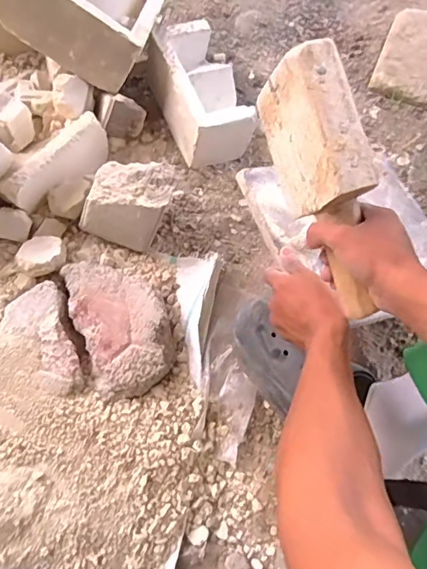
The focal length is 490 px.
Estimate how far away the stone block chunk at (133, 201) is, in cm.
68.3
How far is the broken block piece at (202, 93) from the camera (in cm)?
78.4
